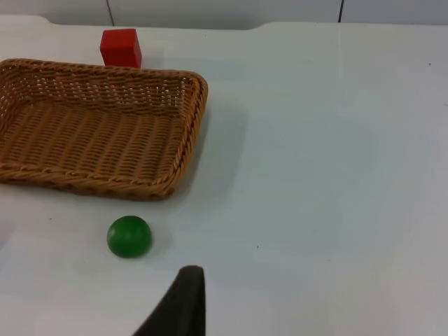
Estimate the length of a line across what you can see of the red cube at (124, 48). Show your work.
Physical size ≈ 5.6 cm
Endpoints: (100, 48), (139, 48)
Size in pixels = 139 - 100 = 39 px
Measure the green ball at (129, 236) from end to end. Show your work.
Physical size ≈ 4.3 cm
Endpoints: (107, 236), (151, 236)
Size in pixels = 151 - 107 = 44 px
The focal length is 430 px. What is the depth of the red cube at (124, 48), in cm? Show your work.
Distance = focal length × physical size / size in pixels = 430 × 5.6 / 39 = 61.7 cm
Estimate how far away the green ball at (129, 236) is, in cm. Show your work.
Distance = focal length × physical size / size in pixels = 430 × 4.3 / 44 = 42.0 cm
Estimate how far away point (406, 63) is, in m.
0.637
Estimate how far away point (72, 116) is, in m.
0.568
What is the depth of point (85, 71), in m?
0.552
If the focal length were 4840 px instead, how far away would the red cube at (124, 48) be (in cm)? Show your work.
Distance = focal length × physical size / size in pixels = 4840 × 5.6 / 39 = 695.0 cm
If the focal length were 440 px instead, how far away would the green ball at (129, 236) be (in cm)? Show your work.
Distance = focal length × physical size / size in pixels = 440 × 4.3 / 44 = 43.0 cm
